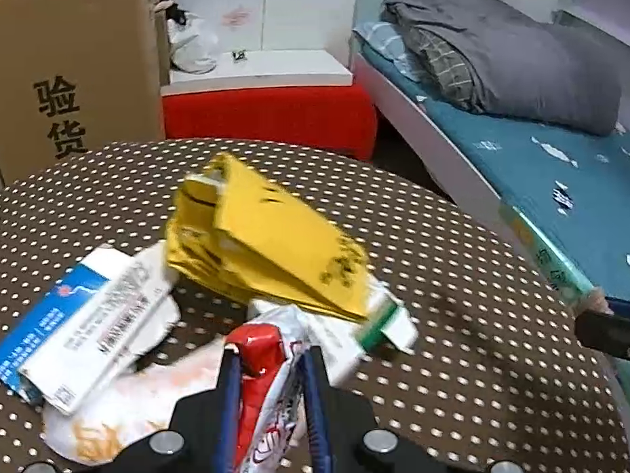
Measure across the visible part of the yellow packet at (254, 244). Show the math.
Real size: about 11.3 cm
Edge pixels: (176, 194), (366, 316)
Size in the image = sqrt((366 - 176)^2 + (316 - 194)^2) = 226 px
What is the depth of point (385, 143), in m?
1.737
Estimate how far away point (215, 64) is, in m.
1.384
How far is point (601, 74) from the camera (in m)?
1.073
